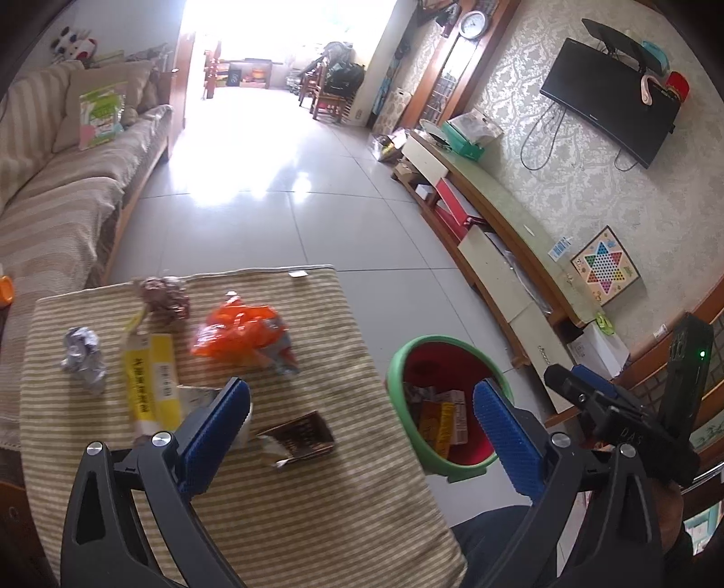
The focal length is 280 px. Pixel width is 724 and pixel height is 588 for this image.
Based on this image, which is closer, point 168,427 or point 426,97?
point 168,427

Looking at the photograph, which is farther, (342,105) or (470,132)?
(342,105)

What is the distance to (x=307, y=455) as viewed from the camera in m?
0.245

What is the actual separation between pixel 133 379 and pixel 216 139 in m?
2.008

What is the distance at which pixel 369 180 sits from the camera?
1.719 metres

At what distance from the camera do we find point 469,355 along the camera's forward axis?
19.14 inches

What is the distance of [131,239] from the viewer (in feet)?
2.748

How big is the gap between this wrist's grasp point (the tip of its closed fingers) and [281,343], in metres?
0.195

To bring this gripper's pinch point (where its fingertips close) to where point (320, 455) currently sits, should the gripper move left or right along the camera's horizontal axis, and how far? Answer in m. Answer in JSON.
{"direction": "left", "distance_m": 0.046}

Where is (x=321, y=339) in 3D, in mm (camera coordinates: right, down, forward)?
(-54, 46, 363)

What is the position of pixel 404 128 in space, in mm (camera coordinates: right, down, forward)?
(368, -1561, 2085)

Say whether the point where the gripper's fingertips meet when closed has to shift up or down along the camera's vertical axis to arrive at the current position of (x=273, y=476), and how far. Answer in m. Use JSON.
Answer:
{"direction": "down", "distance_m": 0.145}

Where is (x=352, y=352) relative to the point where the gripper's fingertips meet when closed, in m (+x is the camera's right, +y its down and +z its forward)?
(-0.014, 0.028, 0.236)

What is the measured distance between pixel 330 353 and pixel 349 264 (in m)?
0.827

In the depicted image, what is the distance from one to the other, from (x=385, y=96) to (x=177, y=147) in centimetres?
209.2

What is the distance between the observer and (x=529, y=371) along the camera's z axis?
3.630 ft

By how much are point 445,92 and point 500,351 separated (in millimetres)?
1897

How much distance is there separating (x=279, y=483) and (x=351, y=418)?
116mm

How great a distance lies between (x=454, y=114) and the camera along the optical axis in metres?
1.595

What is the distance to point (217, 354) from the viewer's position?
0.895 ft

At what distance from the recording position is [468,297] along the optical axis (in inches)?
50.45

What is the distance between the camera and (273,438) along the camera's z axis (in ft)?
0.811

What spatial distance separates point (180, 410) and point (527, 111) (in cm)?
195.2

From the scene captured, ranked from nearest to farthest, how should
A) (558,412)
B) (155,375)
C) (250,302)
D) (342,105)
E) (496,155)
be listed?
1. (155,375)
2. (250,302)
3. (558,412)
4. (496,155)
5. (342,105)

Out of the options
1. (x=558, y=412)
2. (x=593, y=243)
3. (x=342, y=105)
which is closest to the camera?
(x=558, y=412)

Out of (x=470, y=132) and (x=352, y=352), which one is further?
(x=470, y=132)

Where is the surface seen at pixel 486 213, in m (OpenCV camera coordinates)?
(0.586, -0.433, 1.174)
